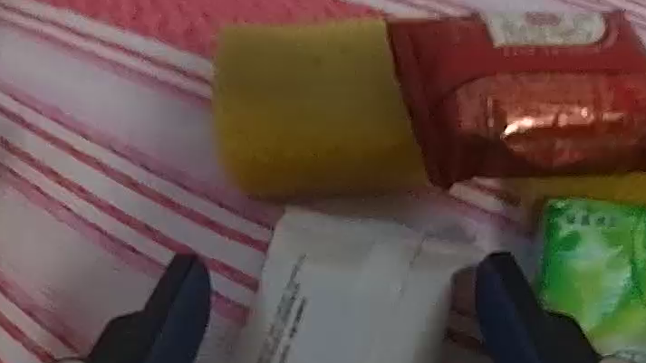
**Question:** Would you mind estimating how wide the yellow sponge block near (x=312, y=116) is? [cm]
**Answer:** 4.7 centimetres

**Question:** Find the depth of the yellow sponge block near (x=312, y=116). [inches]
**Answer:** 5.2 inches

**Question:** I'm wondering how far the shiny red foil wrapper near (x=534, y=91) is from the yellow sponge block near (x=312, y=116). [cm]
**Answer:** 5.1 centimetres

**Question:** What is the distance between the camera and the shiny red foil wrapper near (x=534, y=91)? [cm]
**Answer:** 11.5 centimetres

